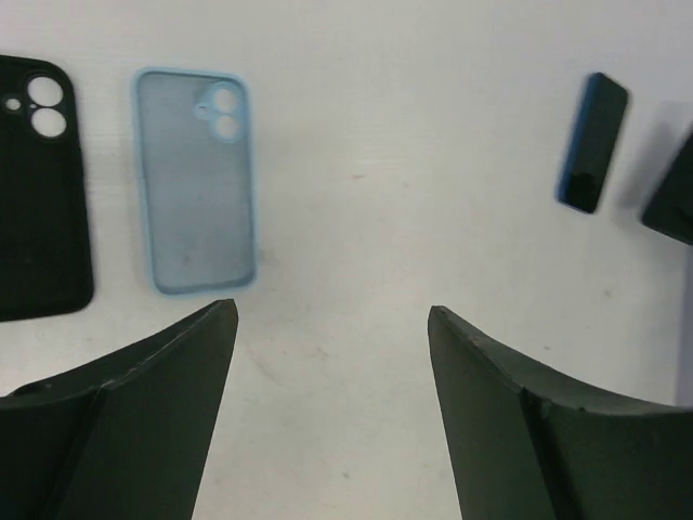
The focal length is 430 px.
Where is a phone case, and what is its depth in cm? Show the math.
Pixel: (191, 114)
Endpoints: (189, 71), (203, 292)
Span in pixels = sqrt((203 - 189)^2 + (292 - 71)^2) = 221 px
True span ≈ 15.2 cm
Distance = focal length * true span / span in pixels = 430 * 15.2 / 221 = 29.6 cm
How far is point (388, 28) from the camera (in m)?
0.345
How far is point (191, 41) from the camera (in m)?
0.282
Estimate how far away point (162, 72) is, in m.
0.275
